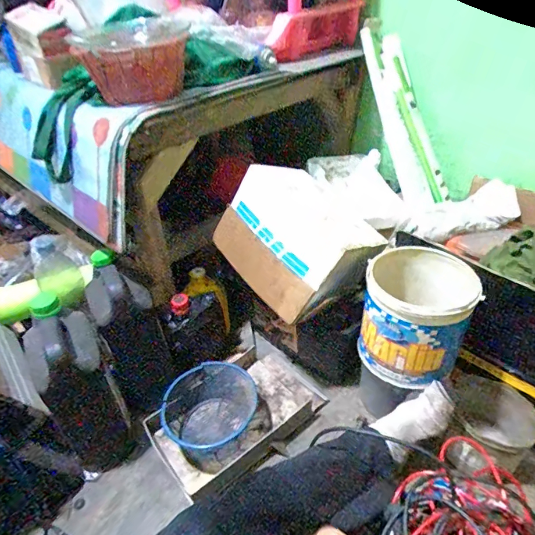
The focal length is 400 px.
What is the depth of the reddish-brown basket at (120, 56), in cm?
68.8
